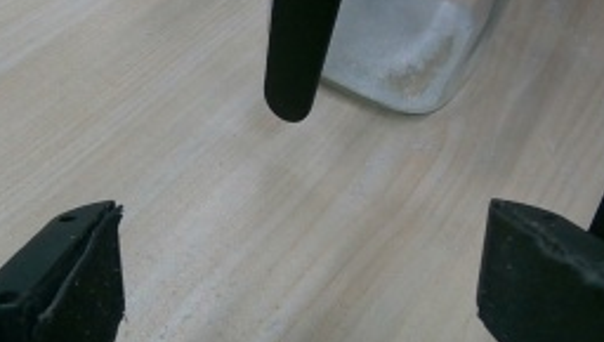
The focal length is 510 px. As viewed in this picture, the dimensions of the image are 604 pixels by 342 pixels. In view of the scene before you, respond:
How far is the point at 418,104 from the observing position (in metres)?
0.183

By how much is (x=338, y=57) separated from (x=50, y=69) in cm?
10.4

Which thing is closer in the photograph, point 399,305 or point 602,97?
point 399,305

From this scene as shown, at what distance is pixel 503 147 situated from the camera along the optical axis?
18.3cm

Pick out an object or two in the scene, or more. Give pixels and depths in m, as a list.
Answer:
- jar [404, 41]: 0.167 m

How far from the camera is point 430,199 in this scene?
0.166m

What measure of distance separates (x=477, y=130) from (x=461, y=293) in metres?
0.065

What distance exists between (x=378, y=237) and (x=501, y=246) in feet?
0.210

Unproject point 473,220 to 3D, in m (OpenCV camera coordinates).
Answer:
(0.053, 0.016, 0.163)

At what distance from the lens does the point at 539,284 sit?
82 millimetres

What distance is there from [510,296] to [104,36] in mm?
171

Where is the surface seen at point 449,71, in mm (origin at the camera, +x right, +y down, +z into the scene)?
(48, -33, 176)

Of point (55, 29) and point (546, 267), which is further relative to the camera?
point (55, 29)

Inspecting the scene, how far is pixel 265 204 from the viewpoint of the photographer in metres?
0.158

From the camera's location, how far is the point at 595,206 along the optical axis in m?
0.172

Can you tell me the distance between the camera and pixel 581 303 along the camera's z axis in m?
0.073

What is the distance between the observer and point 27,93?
17.4 cm
